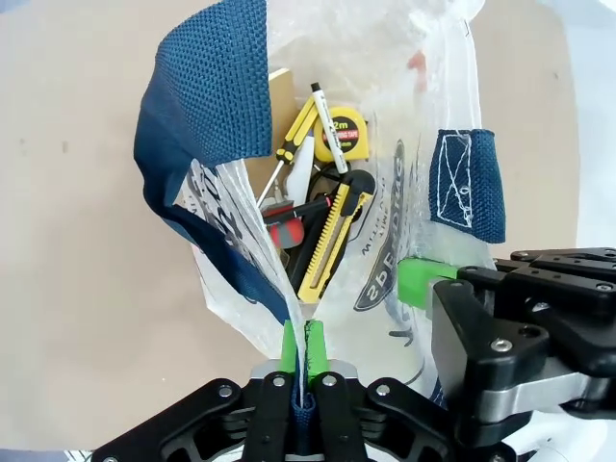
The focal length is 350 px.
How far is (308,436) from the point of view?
0.09m

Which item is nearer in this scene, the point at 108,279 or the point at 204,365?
the point at 108,279

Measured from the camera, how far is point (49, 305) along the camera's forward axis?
1.060ft

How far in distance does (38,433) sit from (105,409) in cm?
14.8

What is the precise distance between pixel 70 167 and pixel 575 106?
81.1 cm

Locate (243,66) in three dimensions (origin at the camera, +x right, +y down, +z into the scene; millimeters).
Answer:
(-17, -45, 84)

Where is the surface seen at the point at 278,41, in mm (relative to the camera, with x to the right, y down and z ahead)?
(-30, -204, 329)

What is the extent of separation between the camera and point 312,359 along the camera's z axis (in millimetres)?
115

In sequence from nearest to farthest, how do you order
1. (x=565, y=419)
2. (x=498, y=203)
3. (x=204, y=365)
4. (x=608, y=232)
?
(x=498, y=203) < (x=204, y=365) < (x=565, y=419) < (x=608, y=232)

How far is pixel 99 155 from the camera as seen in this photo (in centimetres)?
31.2

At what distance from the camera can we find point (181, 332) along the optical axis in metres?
0.38

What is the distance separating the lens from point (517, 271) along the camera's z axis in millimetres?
110

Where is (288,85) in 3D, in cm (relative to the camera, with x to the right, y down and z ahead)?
(-2.0, -15.5, 33.6)

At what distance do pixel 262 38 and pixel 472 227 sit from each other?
0.11 metres

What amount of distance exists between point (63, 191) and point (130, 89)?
13.0 centimetres

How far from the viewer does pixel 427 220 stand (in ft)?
0.52

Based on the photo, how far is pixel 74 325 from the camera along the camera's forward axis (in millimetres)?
337

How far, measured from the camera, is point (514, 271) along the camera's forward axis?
111 millimetres

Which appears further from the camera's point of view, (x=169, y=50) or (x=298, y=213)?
(x=298, y=213)

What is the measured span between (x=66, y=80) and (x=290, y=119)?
0.25 m

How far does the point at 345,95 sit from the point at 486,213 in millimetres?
274

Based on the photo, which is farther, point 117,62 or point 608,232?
point 608,232

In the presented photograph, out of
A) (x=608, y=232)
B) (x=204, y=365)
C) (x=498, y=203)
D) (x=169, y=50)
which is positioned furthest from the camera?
(x=608, y=232)
